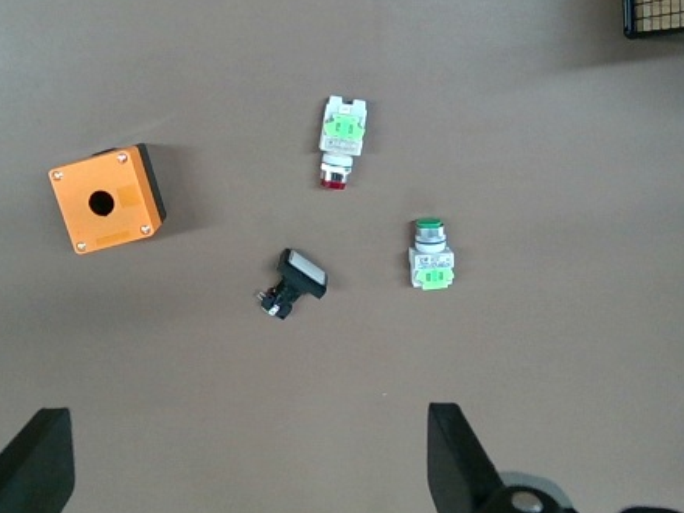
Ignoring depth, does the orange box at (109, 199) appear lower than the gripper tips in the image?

no

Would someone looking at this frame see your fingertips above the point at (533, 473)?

yes

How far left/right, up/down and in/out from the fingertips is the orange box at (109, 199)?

0.147 meters to the left, 0.024 meters up, 0.354 meters forward

